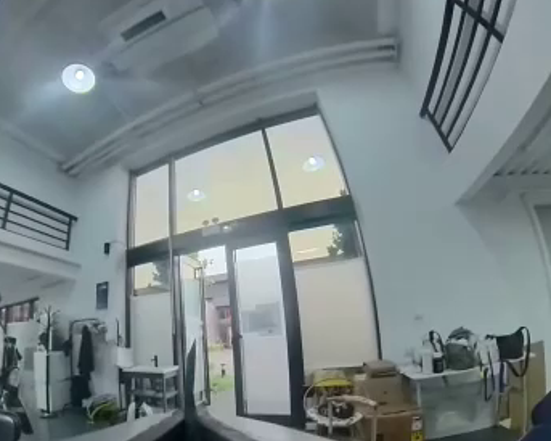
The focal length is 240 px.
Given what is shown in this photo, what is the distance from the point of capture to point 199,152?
4.831 m

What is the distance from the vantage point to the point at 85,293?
3385 millimetres

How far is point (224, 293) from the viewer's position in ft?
13.653

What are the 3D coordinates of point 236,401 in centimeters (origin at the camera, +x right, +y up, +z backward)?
(-38.2, -245.1, -273.6)

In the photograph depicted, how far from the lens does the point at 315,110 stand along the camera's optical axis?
4.723 metres

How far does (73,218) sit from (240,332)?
169.63 inches

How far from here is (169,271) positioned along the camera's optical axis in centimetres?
367.4

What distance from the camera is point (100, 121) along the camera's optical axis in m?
4.267

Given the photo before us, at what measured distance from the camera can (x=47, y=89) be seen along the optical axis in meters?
3.152

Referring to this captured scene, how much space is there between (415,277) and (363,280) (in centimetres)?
65.4

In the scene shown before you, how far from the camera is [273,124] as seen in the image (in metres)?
4.747

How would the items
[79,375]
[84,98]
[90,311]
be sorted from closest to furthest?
[79,375] → [90,311] → [84,98]

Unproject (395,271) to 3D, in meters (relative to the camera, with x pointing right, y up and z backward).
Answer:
(1.542, -0.560, -3.115)

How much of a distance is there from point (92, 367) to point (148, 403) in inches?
49.43

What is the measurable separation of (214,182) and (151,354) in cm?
323.2

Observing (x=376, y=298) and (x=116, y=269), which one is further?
(x=116, y=269)

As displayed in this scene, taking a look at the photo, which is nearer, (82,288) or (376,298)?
(376,298)

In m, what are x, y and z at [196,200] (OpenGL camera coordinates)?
(-1.382, 0.404, -4.332)

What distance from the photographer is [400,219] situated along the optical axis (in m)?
3.357

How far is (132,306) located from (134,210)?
2.041 m

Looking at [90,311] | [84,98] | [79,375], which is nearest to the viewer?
[79,375]

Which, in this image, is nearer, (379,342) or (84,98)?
(379,342)

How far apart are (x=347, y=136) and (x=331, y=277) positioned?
85.52 inches
